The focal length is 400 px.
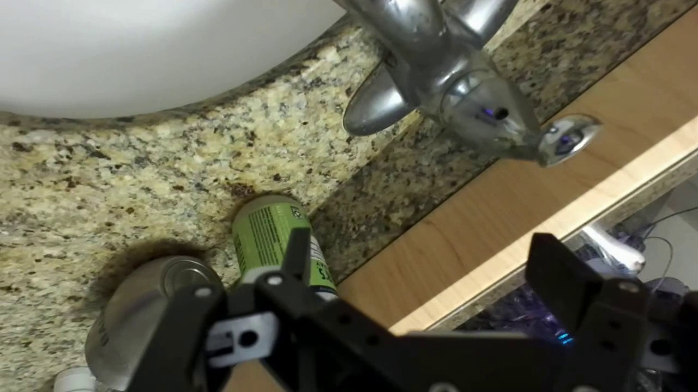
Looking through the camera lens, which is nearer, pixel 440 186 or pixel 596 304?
pixel 596 304

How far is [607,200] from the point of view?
249 millimetres

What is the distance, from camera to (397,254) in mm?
315

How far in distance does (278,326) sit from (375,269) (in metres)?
0.22

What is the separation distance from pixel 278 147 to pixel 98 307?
240 mm

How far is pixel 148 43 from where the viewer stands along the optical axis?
0.868 feet

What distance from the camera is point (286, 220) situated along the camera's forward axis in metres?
0.33

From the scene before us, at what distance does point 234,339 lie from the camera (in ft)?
0.36

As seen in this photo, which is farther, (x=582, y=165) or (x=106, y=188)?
(x=106, y=188)

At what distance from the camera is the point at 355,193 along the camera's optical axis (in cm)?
36.5

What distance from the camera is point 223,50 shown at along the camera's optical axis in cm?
27.8

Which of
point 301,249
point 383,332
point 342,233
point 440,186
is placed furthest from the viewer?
point 342,233

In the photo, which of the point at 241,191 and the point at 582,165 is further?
the point at 241,191

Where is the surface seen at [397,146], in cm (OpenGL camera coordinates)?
(4.3, 4.5, -35.3)

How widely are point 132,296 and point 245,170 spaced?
0.13m

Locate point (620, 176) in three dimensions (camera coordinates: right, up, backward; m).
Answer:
(0.165, 0.013, -0.243)

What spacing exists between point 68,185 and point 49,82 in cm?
6.8

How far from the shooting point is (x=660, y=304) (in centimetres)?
11.5

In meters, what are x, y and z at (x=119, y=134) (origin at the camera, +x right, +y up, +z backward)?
(-0.150, 0.041, -0.261)

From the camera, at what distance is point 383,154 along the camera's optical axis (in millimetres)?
360

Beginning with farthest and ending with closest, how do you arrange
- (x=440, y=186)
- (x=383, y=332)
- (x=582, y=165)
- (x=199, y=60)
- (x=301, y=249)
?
1. (x=440, y=186)
2. (x=199, y=60)
3. (x=582, y=165)
4. (x=301, y=249)
5. (x=383, y=332)

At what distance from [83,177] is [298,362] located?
24.7 cm

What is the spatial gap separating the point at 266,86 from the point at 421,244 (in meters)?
0.16
